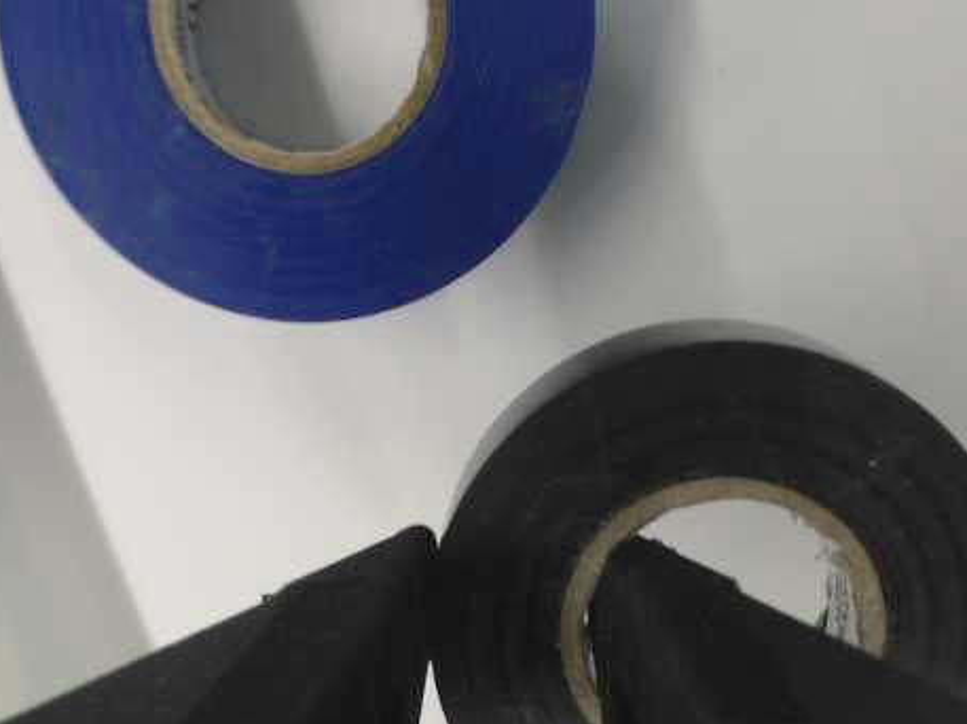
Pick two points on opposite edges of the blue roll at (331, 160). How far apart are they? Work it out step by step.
Actual size ≈ 6.6 cm
Endpoints: (41, 160), (561, 160)
Size in the image = 561 − 41 = 520 px
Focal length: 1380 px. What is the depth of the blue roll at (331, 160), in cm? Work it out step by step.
Depth = focal length × actual size ÷ size in the image = 1380 × 6.6 ÷ 520 = 17.5 cm
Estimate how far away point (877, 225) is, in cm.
20.5
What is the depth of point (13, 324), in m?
0.197
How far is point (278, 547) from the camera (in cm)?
20.8
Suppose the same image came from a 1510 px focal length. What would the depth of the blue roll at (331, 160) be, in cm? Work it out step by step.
Depth = focal length × actual size ÷ size in the image = 1510 × 6.6 ÷ 520 = 19.2 cm
